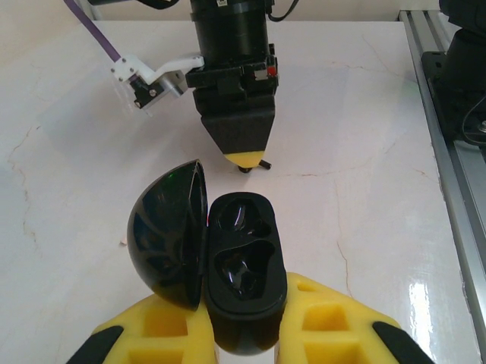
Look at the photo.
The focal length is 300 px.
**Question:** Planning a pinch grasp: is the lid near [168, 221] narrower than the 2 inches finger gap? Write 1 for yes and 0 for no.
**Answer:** 1

